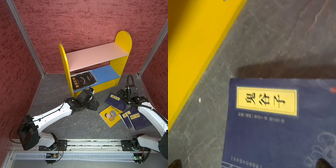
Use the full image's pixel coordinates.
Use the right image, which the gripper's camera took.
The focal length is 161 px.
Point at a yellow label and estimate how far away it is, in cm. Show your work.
Location: (267, 101)
Edges: (266, 111), (267, 88)
Apparent size = sqrt((267 - 266)^2 + (111 - 88)^2) = 23 px
Real size ≈ 3.1 cm
Distance from the camera = focal length * real size / apparent size = 161 * 3.1 / 23 = 21.7 cm
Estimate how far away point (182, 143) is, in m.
0.32
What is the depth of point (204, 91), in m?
0.31
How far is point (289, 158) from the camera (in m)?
0.20
